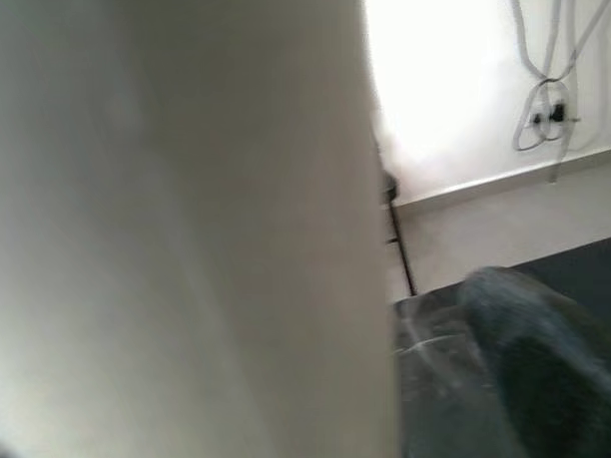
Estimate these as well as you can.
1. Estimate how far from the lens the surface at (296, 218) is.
Its depth is about 1.6 in.
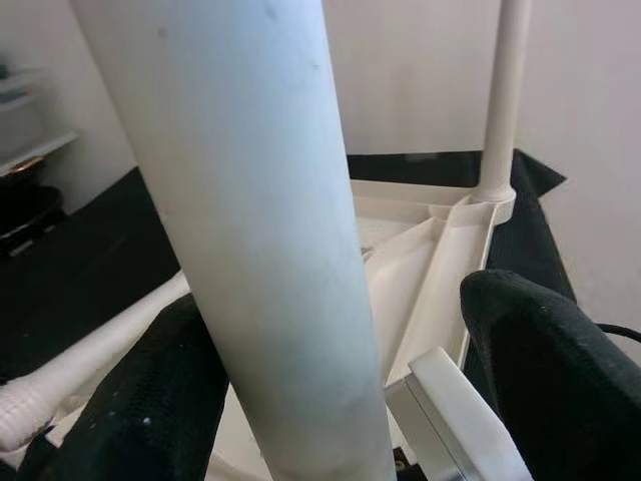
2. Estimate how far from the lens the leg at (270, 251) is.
Its depth is about 2.4 in.
